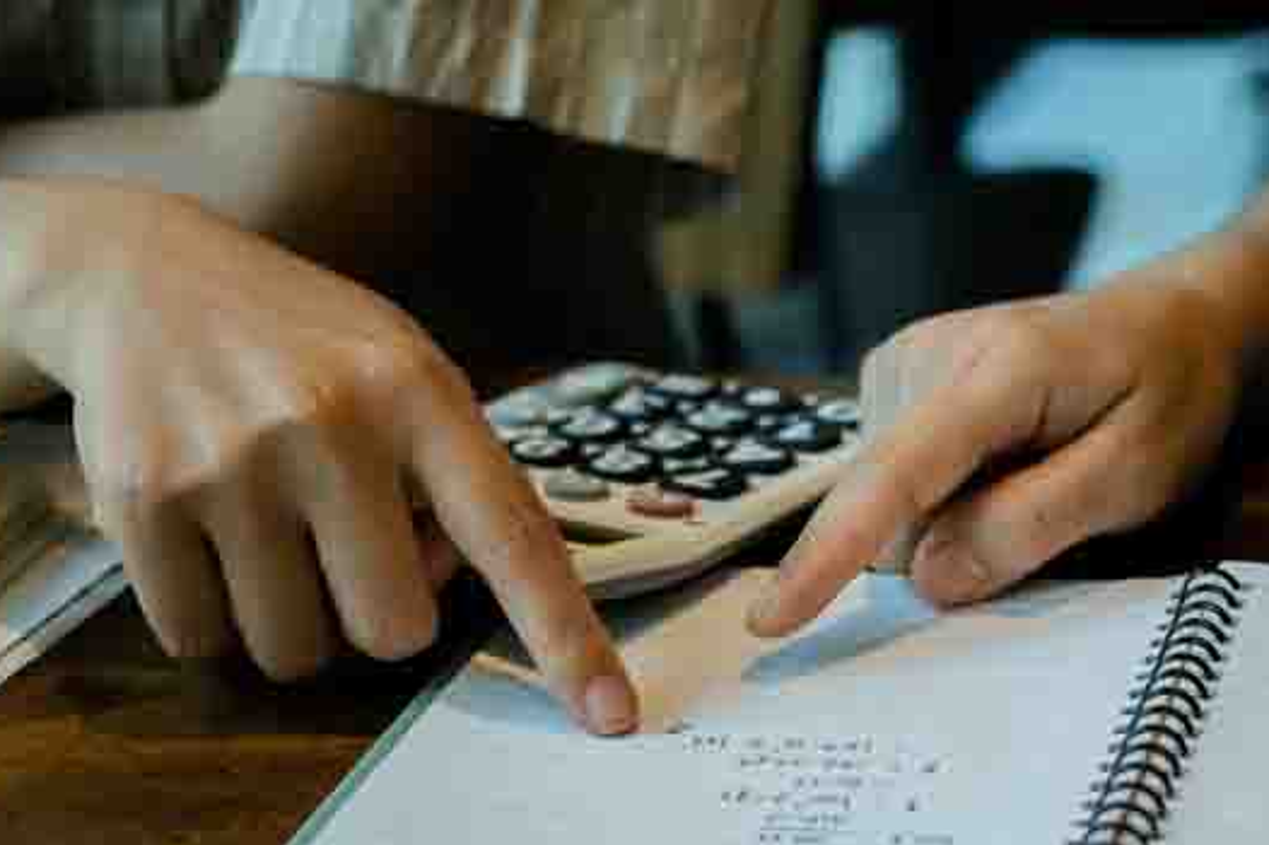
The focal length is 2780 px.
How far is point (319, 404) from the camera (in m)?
0.572
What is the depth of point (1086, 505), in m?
0.631
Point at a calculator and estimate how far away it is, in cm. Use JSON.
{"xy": [669, 464], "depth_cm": 68.1}
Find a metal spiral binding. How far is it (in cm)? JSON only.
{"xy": [1125, 809], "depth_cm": 51.0}
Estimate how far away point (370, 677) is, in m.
0.604
